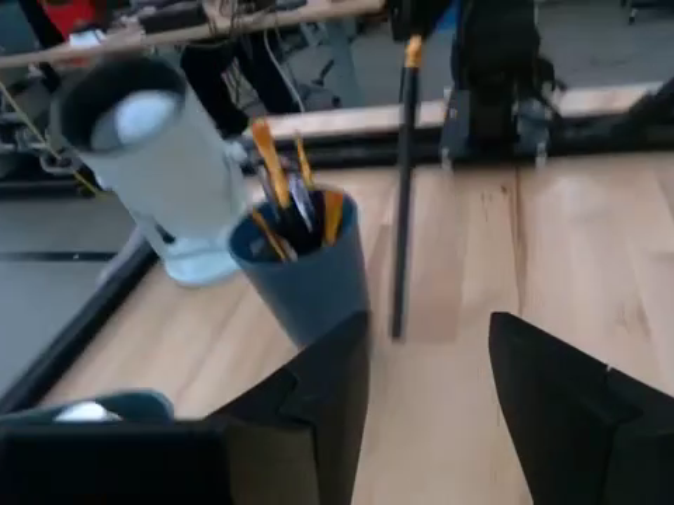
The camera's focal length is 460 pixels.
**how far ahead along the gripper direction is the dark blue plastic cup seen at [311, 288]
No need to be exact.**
Counting only the direction the gripper points, the dark blue plastic cup seen at [311, 288] is ahead of the jaw tips by 0.16m.

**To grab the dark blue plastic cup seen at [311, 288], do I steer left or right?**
To grasp the dark blue plastic cup seen at [311, 288], the jaws have to slide left.

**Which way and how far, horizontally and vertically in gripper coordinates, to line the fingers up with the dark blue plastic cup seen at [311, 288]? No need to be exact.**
In the tool frame, pointing the fingers straight at the dark blue plastic cup seen at [311, 288] calls for a shift of 0.06m to the left and 0.06m down.

